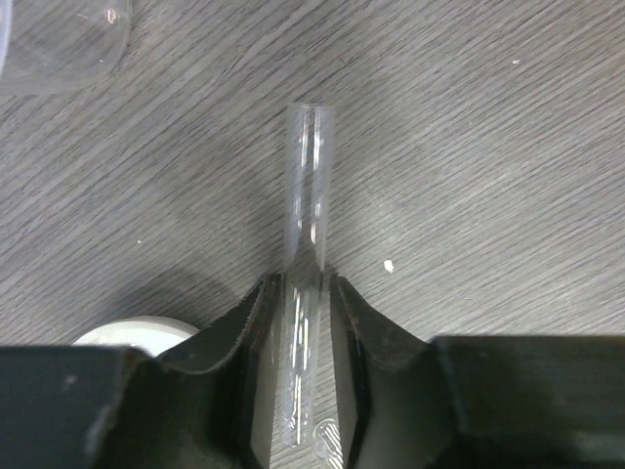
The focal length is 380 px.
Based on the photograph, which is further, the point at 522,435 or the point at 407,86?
the point at 407,86

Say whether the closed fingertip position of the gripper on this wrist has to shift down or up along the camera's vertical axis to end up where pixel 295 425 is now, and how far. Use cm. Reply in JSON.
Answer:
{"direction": "down", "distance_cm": 7.1}

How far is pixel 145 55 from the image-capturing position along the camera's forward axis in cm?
12.0

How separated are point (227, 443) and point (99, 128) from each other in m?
0.112

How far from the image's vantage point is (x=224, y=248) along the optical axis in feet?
0.479

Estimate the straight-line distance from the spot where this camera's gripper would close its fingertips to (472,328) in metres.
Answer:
0.075

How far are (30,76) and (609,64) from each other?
0.188 metres

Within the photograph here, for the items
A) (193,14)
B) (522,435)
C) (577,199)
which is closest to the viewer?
(522,435)

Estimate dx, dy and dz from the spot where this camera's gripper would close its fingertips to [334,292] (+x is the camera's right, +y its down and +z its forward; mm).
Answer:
(10, 1, -19)

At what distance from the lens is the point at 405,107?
128 millimetres

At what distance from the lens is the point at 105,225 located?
14.2 cm

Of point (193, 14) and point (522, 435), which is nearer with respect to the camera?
point (522, 435)

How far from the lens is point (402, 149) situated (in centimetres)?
13.3

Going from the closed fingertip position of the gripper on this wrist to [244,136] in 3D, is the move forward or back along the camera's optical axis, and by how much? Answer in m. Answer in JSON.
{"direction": "back", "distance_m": 0.019}

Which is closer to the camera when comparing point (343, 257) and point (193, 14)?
point (193, 14)

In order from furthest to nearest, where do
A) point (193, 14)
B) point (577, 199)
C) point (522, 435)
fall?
1. point (577, 199)
2. point (193, 14)
3. point (522, 435)

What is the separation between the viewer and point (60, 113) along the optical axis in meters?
0.126

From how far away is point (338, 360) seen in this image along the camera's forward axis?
0.376 ft

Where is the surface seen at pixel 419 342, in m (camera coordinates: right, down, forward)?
(0.023, 0.023, 0.084)

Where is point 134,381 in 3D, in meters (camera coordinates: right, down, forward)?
(-0.016, 0.013, 0.034)

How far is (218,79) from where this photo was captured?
4.87 inches

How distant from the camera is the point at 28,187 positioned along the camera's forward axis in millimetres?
135

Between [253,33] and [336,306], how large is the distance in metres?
0.089

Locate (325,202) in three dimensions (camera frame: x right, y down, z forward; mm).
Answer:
(4, -12, 140)

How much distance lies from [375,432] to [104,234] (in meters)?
0.123

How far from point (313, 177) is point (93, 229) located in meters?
0.085

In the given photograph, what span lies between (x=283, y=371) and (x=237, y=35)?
133 millimetres
